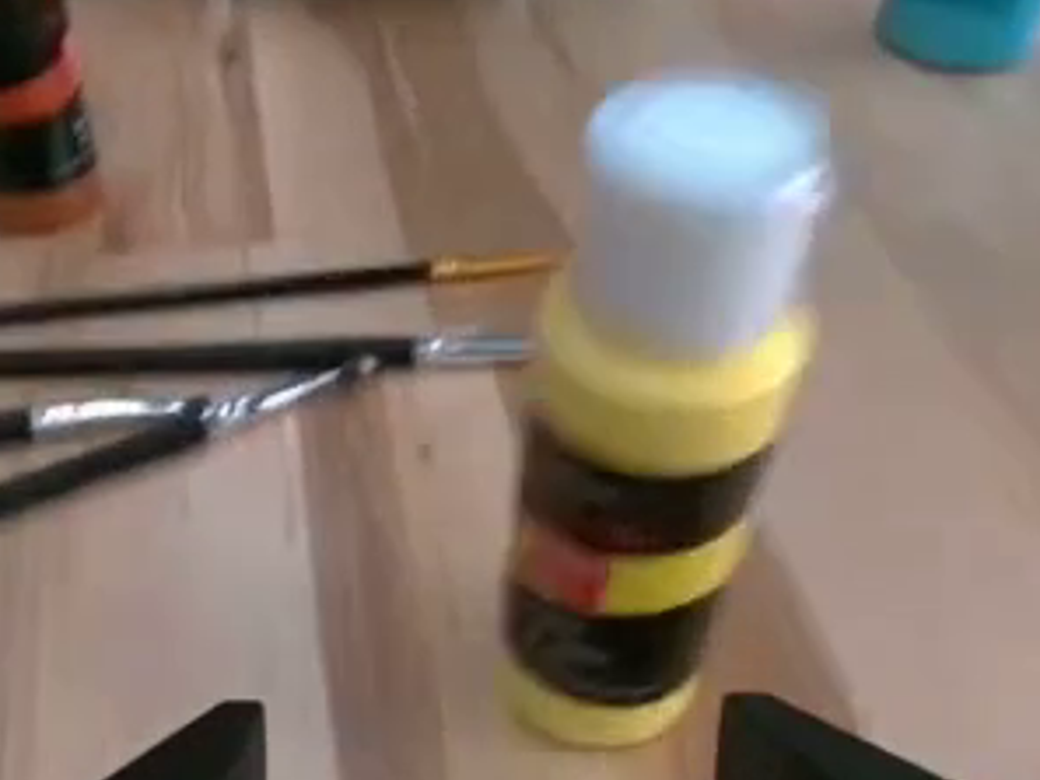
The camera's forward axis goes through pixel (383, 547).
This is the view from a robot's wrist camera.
**Question:** Give the position of the yellow bottle in the camera frame (x right, y down, z forward), in centimetres.
**Answer:** 3.0, -2.5, 12.7

